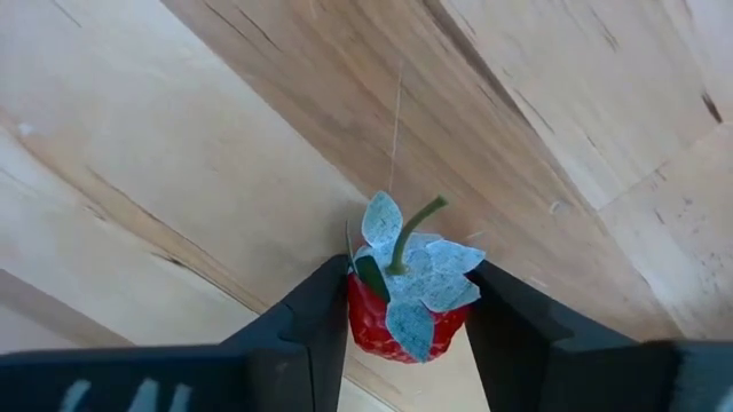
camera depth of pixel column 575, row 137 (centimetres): 9.5
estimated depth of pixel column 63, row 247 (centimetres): 10.1
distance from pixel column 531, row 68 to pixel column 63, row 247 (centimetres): 13.1
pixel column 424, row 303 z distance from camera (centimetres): 8.2
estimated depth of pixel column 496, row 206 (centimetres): 10.2
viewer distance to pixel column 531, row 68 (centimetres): 8.7
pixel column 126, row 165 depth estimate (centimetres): 9.2
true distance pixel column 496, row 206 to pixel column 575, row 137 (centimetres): 2.6
